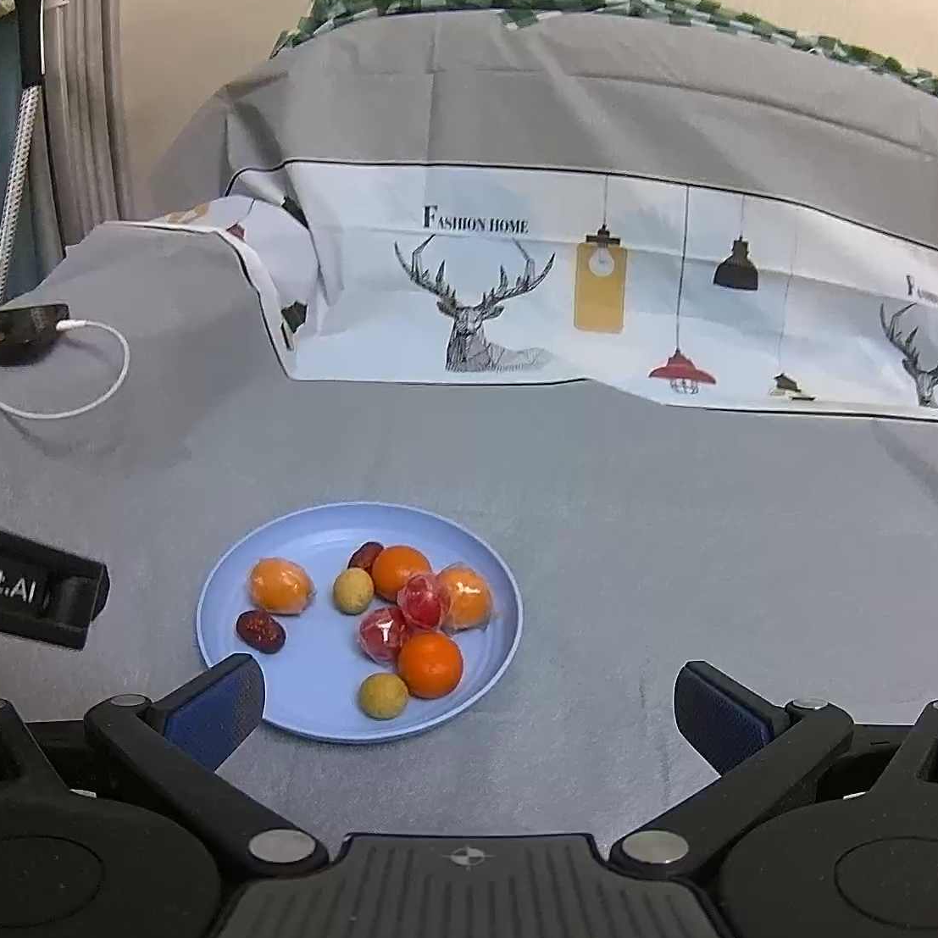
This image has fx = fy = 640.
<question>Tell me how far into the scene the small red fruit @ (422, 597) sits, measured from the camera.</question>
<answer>35.6 centimetres.</answer>
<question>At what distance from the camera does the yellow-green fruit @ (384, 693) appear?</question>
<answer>32.5 centimetres.</answer>
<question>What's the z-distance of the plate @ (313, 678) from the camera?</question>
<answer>34.7 centimetres.</answer>
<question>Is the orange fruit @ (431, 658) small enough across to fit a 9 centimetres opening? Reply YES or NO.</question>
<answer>YES.</answer>
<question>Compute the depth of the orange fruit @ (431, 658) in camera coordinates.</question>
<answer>33.7 centimetres.</answer>
